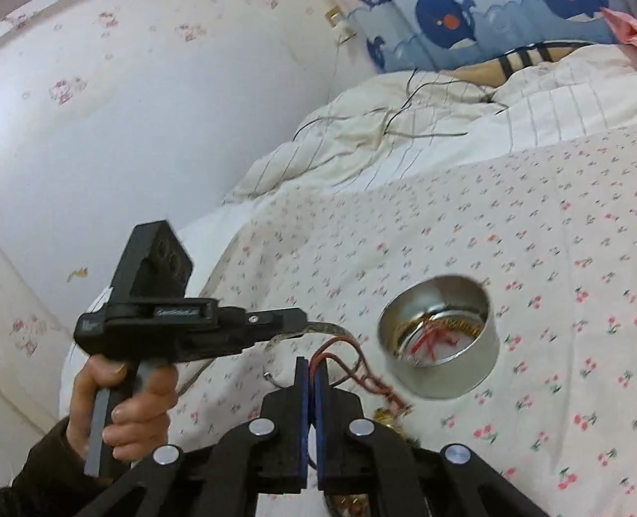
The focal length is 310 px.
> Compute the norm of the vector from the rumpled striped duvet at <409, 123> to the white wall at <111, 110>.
Somewhere around 0.898 m.
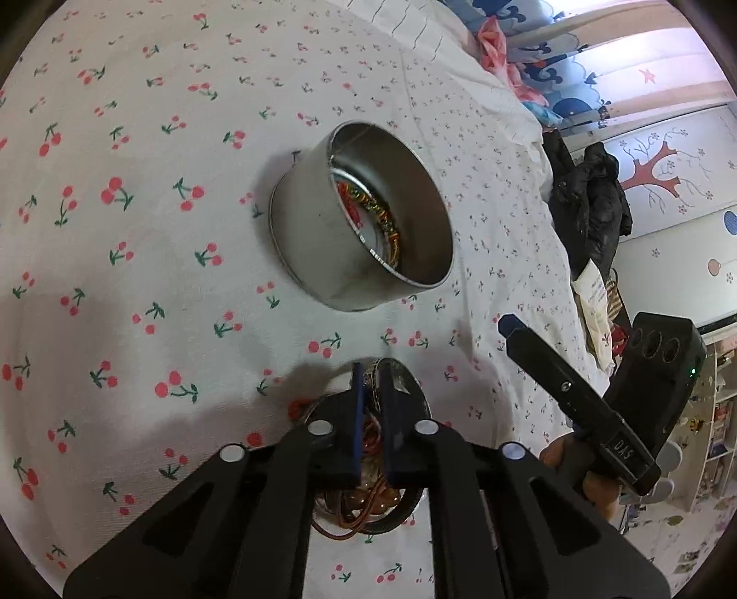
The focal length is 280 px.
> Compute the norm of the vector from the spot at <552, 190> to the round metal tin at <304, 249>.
Somewhere around 0.948 m.
